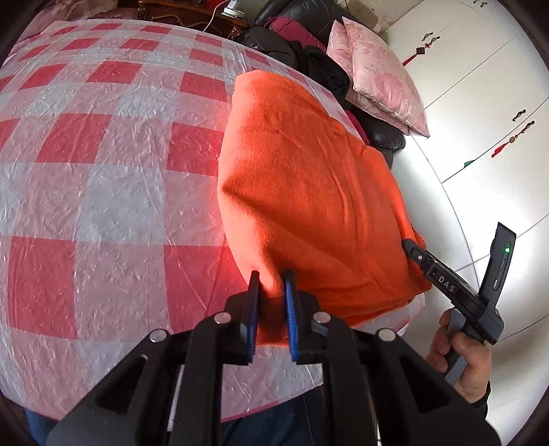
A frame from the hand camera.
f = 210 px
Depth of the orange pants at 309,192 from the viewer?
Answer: 16.3 cm
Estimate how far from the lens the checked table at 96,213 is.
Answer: 9.3 cm
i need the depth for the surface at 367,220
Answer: 19.0 cm
